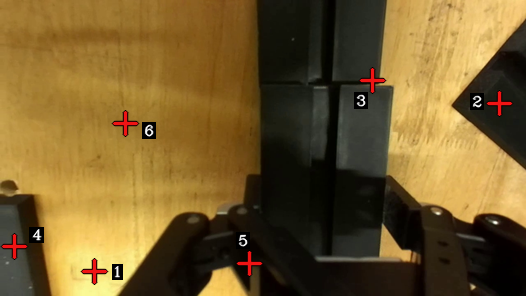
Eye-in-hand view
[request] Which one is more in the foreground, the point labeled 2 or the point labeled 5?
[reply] The point labeled 5
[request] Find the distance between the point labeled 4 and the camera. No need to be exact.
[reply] 171 millimeters
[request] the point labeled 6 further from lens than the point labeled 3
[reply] Yes
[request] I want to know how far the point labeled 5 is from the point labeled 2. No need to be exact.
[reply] 167 millimeters
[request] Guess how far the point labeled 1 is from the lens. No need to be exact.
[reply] 195 millimeters
